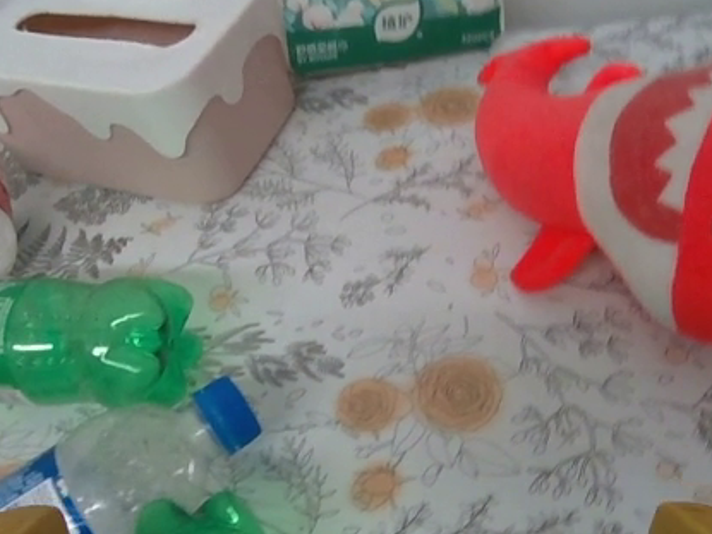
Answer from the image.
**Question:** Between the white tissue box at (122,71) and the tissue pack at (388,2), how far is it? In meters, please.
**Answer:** I'd say 0.164 meters.

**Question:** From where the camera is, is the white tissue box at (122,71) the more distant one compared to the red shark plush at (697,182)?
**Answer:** yep

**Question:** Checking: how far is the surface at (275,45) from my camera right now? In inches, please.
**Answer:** It's 16.1 inches away.

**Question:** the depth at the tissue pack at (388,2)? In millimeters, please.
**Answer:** 417 millimeters or so.

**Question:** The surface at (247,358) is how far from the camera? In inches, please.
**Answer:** About 13.2 inches.

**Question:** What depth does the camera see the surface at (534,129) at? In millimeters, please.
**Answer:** 317 millimeters.

